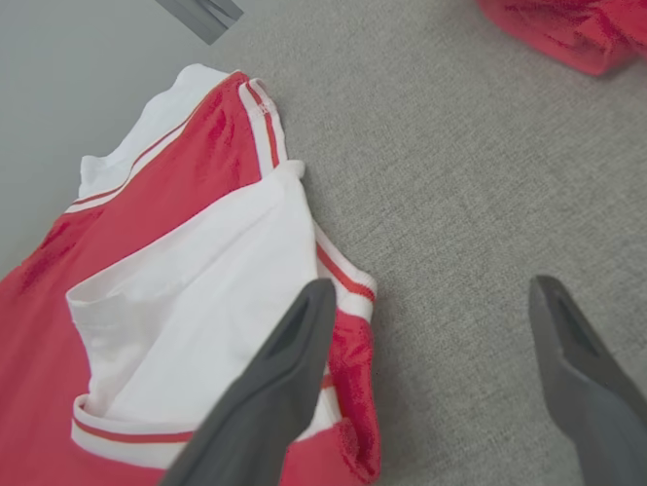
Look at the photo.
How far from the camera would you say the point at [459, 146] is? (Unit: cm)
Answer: About 16.3 cm
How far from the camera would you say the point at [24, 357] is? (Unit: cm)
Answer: About 31.7 cm
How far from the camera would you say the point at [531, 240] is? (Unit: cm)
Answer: About 13.2 cm
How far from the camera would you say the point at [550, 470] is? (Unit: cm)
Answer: About 10.4 cm
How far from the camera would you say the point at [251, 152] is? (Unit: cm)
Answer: About 24.4 cm
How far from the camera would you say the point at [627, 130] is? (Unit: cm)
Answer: About 12.2 cm
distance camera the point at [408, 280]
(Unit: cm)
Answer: About 15.6 cm
